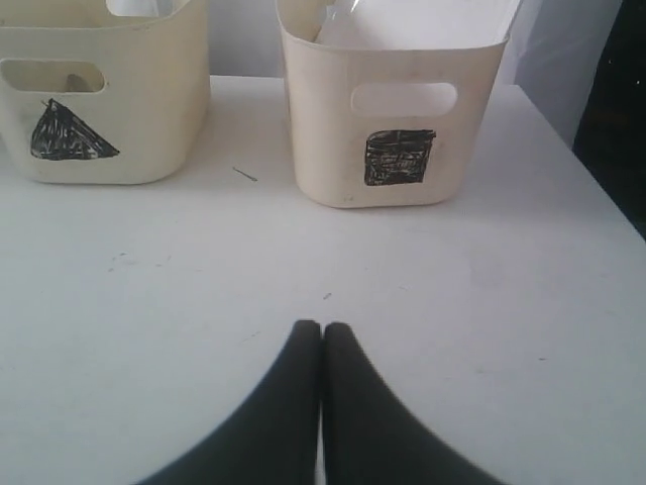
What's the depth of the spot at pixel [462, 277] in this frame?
It's about 37.0 cm away.
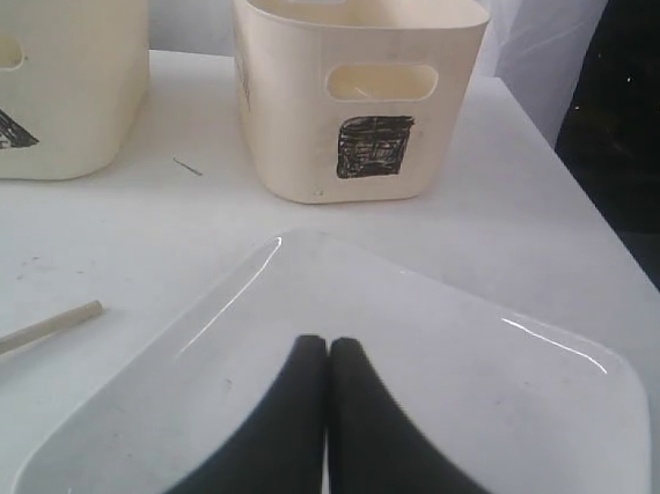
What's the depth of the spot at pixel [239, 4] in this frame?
It's about 35.2 cm away.
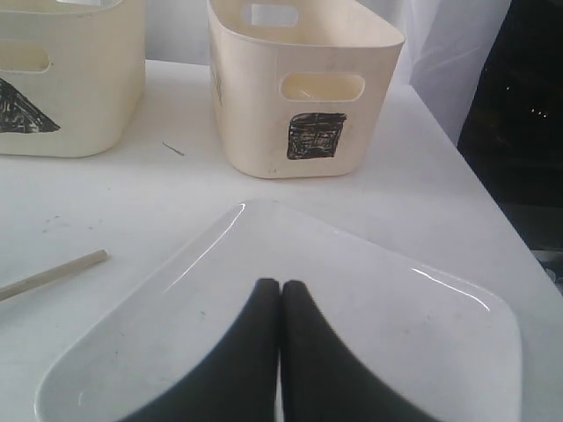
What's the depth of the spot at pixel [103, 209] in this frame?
It's about 38.9 cm away.
